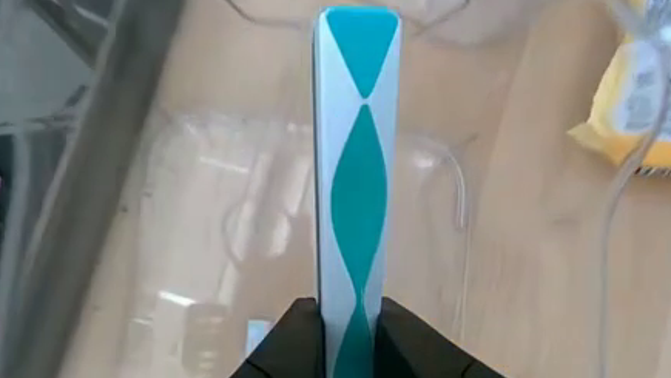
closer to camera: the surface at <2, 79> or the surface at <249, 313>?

the surface at <249, 313>

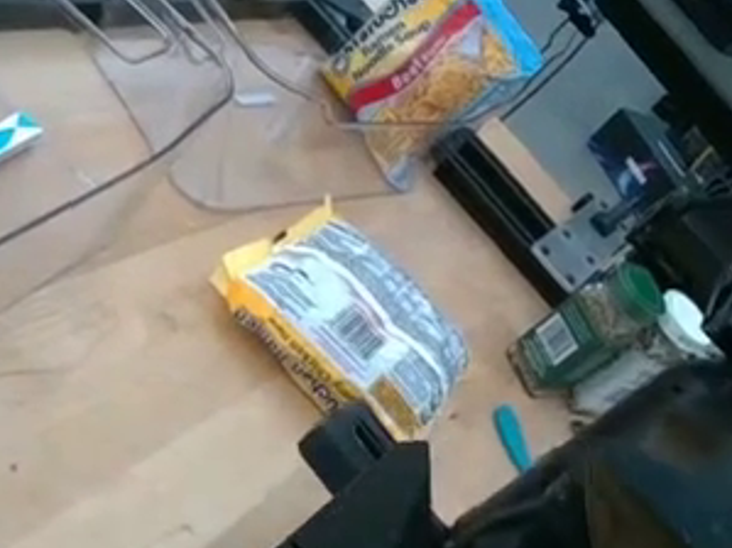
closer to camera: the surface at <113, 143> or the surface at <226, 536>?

the surface at <226, 536>

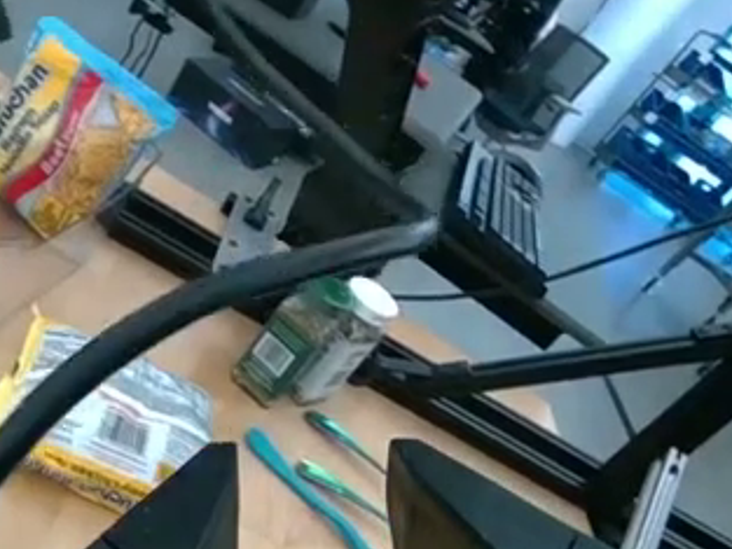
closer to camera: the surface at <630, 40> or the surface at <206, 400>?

the surface at <206, 400>

